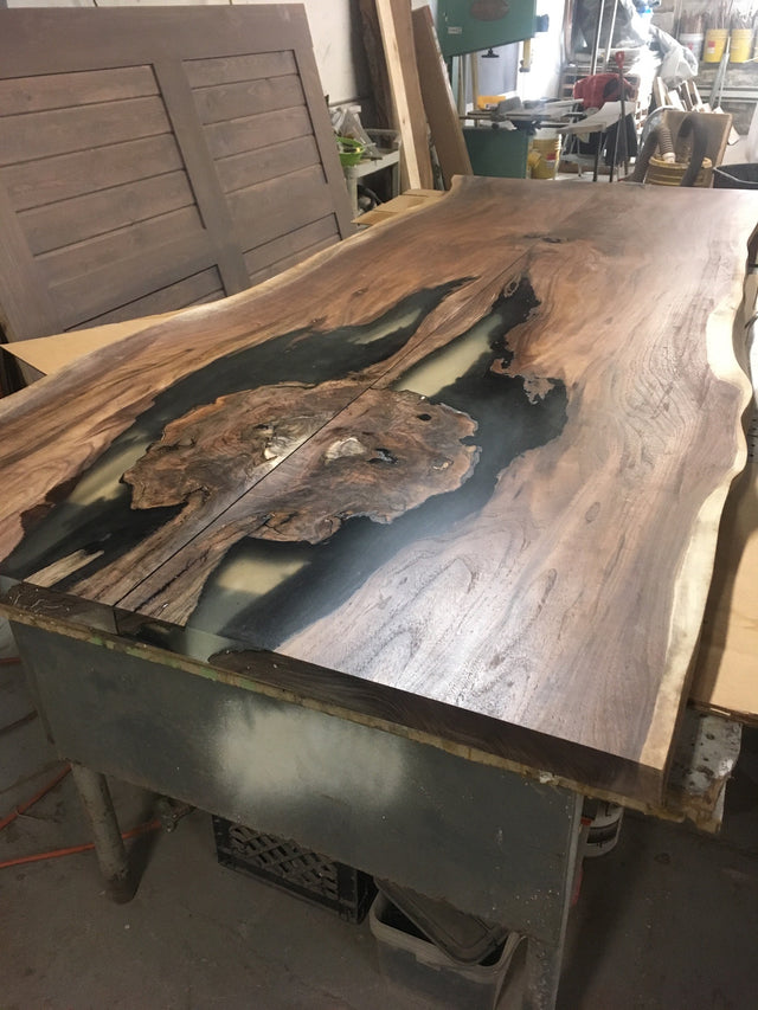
In this image, is the black plastic milk crate seen at (294, 869) over 5 metres away from the camera? Reply YES or NO.
=> NO
Which one's nearer, the metal pipe seen at (104, 832) or the dust collection hose seen at (668, 148)?
=> the metal pipe
Report the depth value at the spot at pixel (524, 602). I need it in m.
=> 1.48 metres
